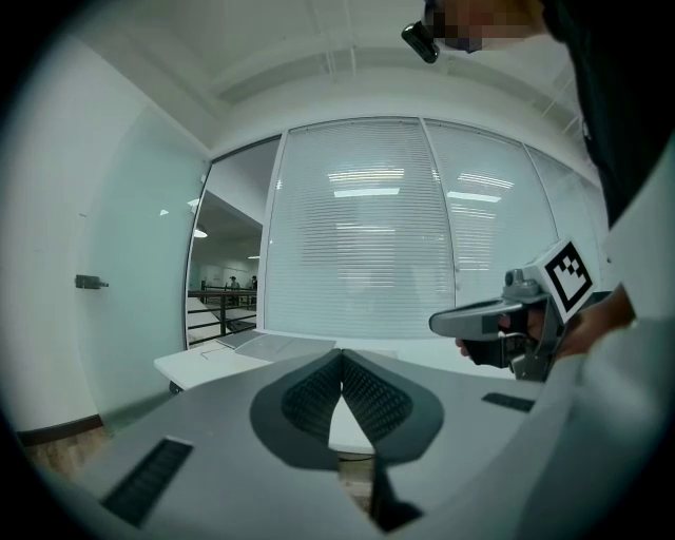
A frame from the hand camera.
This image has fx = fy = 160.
Input: How much greater is the camera distance to the spot at (325,157) than to the spot at (386,334) (cm)? Tell me briefly.
Output: Around 20.1 centimetres, I think.
Input: How much greater is the camera distance to the spot at (222,203) than to the lid at pixel (276,343) (cm)? Tell me briefly.
Output: Around 124.3 centimetres, I think.
Input: How much greater is the camera distance to the spot at (290,145) than to the spot at (366,179) (cm)? Tell me briefly.
Output: Around 15.5 centimetres, I think.
Input: Tell me the distance from the viewpoint to the spot at (417,293). Report lengths in cm. Tell me briefly.
Output: 74.3 centimetres or so.
Input: Along the viewing direction, how far away is the spot at (366,307) (cm)? Tell me briefly.
Output: Somewhere near 78.4 centimetres.
Input: Find the real distance, not the image one, between the lid at pixel (276,343) and the spot at (222,203). Report lengths in cm. Tell me briefly.
Output: 209.8 centimetres
Input: How far is the spot at (325,157) to the spot at (366,307) (cm)? Tell me briefly.
Output: Straight line: 99.3 centimetres.
